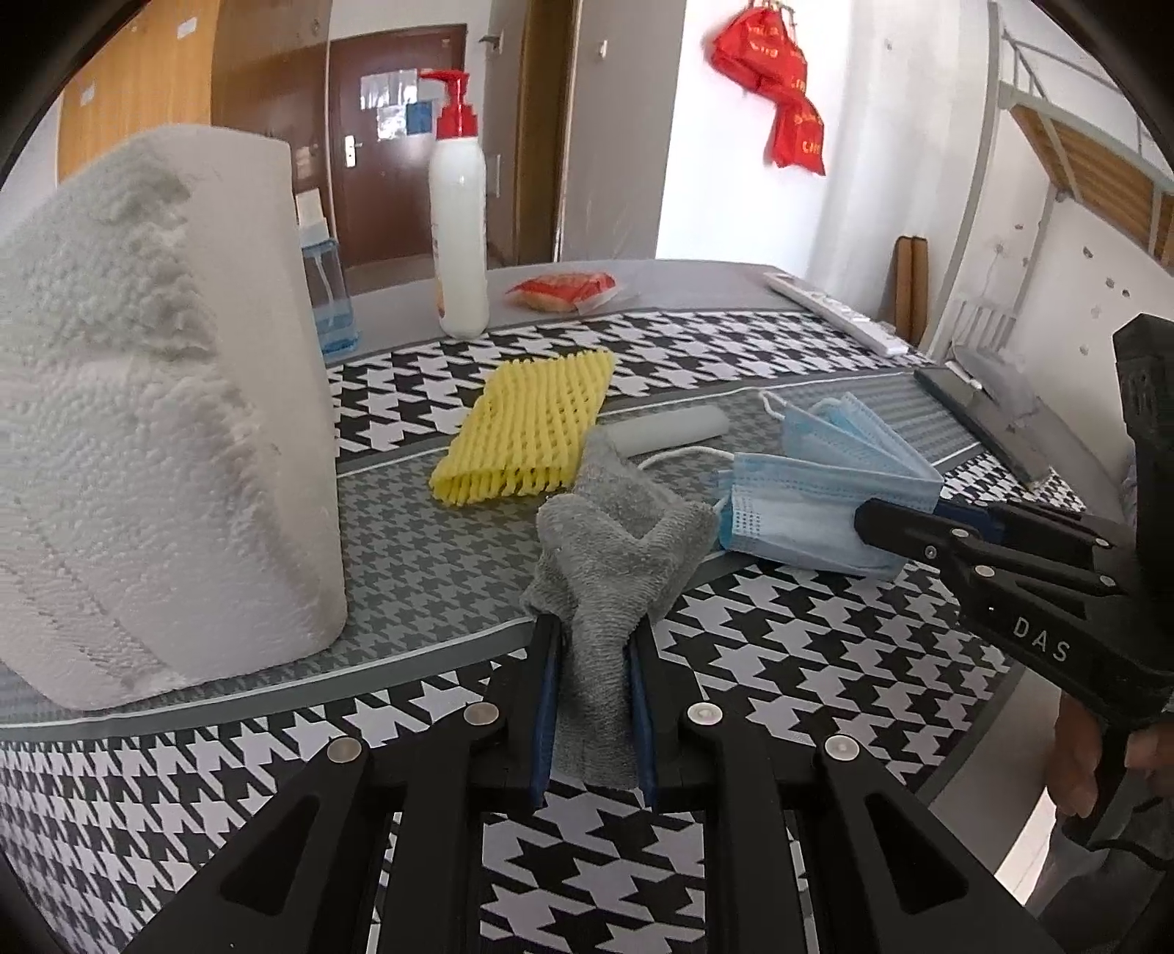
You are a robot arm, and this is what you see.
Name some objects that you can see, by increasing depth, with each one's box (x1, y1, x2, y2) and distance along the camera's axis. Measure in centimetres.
yellow foam net: [429, 350, 614, 506], 18.2 cm
white pump bottle: [420, 70, 489, 340], 21.0 cm
clear blue bottle: [296, 189, 360, 356], 27.5 cm
red snack packet: [507, 272, 618, 313], 32.0 cm
white power strip: [764, 272, 910, 357], 35.4 cm

